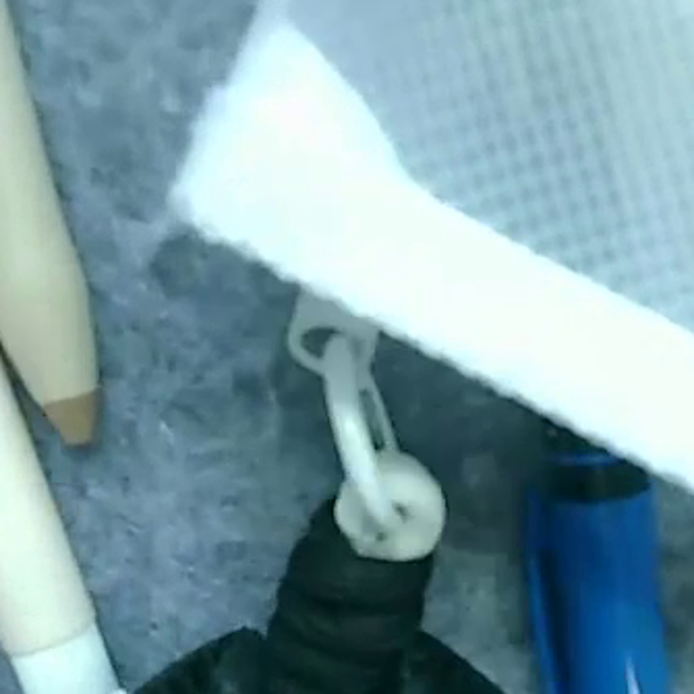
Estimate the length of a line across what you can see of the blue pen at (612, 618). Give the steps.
True size ≈ 1.5 cm
Opposite edges: (531, 626), (659, 614)
Size in pixels = √((659 − 531)² + (626 − 614)²) = 129 px
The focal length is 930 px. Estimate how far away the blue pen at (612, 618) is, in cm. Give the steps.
Depth = focal length × true size / size in pixels = 930 × 1.5 / 129 = 10.8 cm
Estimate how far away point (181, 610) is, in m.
0.12
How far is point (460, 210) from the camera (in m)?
0.10
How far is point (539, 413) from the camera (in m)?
0.11
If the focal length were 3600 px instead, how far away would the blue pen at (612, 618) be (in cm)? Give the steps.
Depth = focal length × true size / size in pixels = 3600 × 1.5 / 129 = 41.9 cm
